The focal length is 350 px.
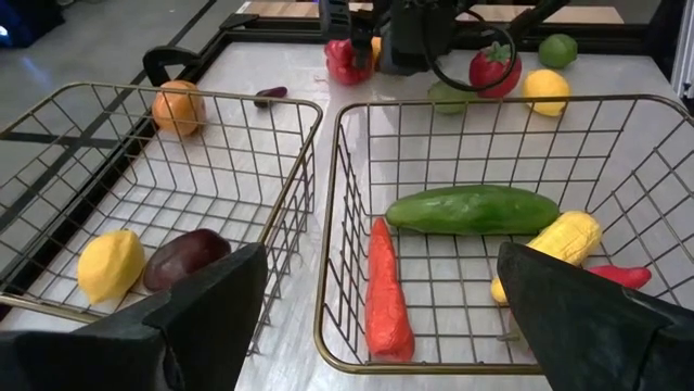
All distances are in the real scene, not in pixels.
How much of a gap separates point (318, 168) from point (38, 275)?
0.320 m

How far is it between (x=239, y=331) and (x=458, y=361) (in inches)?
10.20

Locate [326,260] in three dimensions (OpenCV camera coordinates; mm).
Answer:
(-14, 36, 208)

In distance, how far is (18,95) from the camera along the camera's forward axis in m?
2.293

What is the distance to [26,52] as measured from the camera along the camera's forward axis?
2.659 meters

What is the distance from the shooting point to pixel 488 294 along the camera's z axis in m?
0.326

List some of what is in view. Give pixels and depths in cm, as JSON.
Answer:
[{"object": "dark plum", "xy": [187, 257], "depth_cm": 29.7}, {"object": "cucumber", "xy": [472, 210], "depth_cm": 32.9}, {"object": "lemon", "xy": [112, 264], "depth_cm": 31.3}, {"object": "long red pepper", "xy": [387, 293], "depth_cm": 29.7}]

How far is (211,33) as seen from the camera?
8.808 feet

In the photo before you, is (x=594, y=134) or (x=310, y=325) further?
(x=594, y=134)

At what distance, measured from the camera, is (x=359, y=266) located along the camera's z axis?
1.150 ft

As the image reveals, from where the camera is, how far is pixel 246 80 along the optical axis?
584 millimetres

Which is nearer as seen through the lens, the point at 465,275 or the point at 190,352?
the point at 190,352

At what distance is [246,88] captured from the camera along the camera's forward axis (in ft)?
1.872

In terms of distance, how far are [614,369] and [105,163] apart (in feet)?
1.762

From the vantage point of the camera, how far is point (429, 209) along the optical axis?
0.338 meters

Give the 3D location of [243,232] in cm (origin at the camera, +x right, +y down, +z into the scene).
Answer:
(-11.9, 3.8, 39.0)

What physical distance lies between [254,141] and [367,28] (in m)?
0.210

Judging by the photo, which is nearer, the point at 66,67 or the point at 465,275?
the point at 465,275
